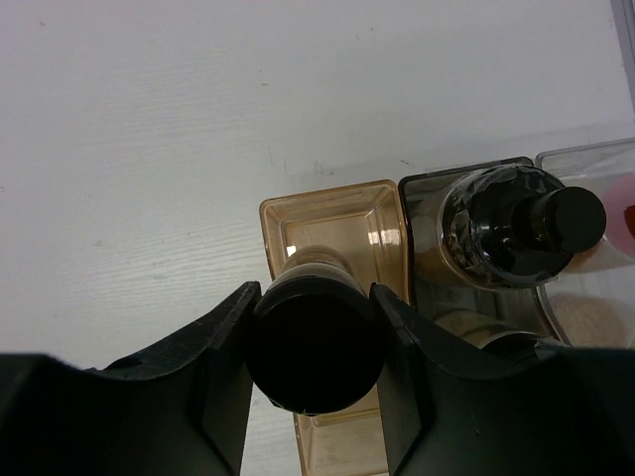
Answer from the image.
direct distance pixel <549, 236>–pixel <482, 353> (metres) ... 0.086
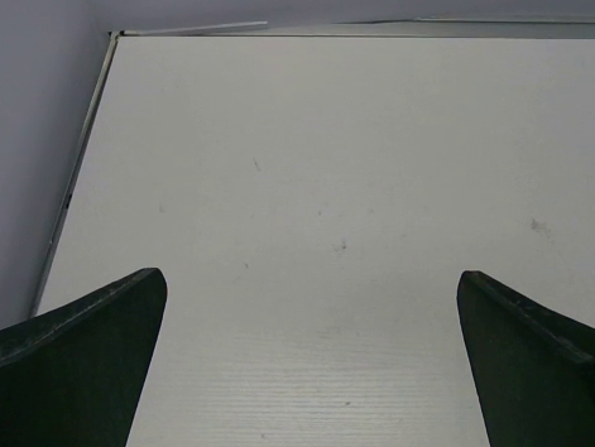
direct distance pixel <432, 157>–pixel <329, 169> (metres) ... 0.111
